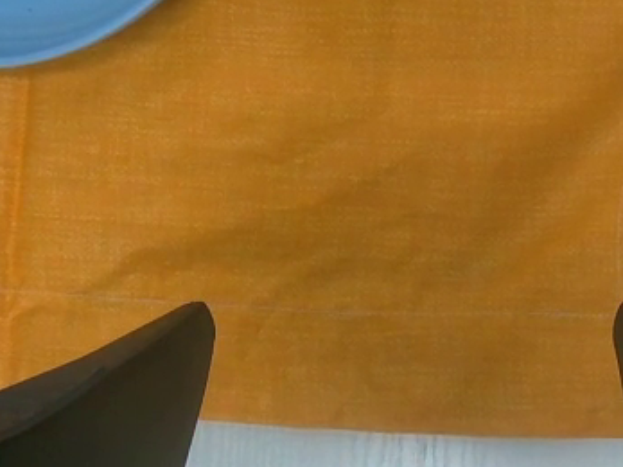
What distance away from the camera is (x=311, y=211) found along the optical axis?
0.267 m

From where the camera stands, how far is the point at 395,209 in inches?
10.22

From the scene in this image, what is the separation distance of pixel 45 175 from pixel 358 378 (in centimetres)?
14.4

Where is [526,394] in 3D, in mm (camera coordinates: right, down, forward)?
(80, 60, 252)

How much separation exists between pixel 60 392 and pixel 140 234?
0.184 meters

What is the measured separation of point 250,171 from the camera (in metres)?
0.272

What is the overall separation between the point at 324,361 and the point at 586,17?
0.160 m

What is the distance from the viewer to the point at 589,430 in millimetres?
248

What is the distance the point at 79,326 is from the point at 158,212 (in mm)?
54

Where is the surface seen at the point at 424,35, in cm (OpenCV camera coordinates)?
(4.2, -7.4, 25.8)

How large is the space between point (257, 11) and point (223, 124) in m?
0.045

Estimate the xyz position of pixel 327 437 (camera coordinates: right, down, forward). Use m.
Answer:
(0.007, 0.078, 0.271)

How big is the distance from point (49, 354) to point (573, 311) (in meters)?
0.202

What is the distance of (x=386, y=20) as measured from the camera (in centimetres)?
26.0

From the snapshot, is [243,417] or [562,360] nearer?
[562,360]

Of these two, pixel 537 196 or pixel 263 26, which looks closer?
pixel 537 196

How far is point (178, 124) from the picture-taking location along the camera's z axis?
27.6 centimetres

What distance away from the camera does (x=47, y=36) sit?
0.276m

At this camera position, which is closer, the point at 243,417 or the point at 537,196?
the point at 537,196

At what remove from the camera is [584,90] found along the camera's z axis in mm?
244

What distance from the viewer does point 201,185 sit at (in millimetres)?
275
